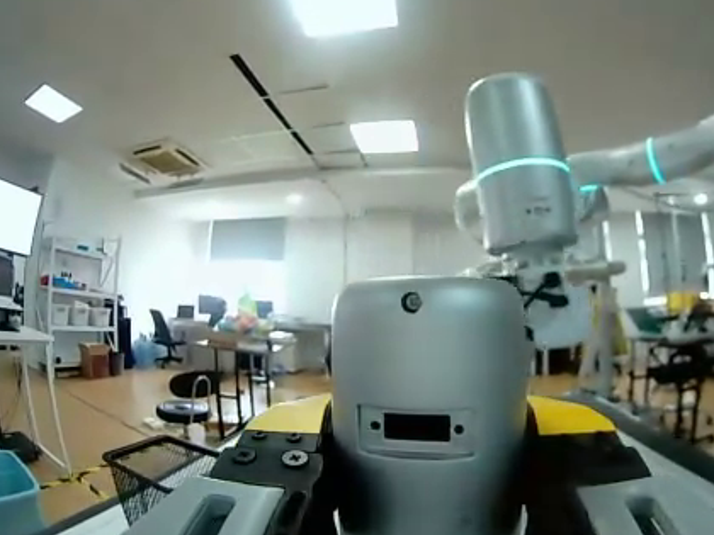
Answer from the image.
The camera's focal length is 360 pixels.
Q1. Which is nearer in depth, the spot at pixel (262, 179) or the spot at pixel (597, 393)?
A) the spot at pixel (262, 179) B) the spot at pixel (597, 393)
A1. B

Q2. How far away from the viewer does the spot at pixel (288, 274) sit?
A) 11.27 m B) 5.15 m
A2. B

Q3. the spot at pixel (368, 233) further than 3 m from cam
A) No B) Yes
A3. B

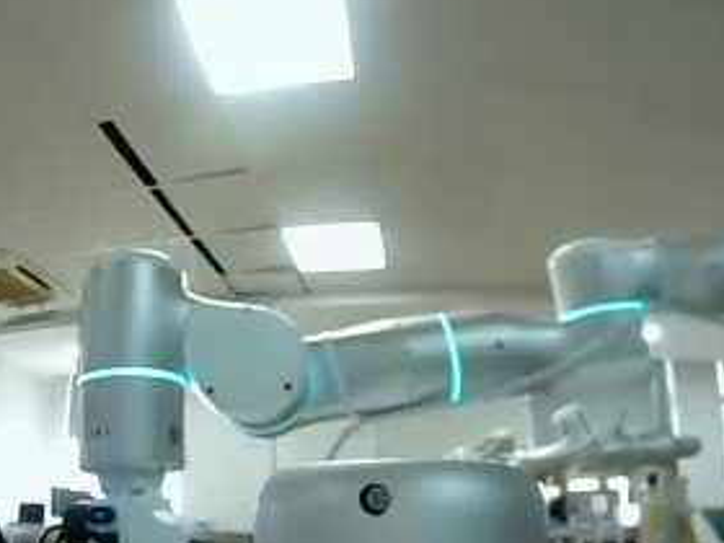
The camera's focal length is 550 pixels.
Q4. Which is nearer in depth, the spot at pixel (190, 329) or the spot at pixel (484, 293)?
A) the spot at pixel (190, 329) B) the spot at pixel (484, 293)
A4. A

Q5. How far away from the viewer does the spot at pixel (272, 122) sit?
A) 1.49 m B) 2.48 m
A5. B

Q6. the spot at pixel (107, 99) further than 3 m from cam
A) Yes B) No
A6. B

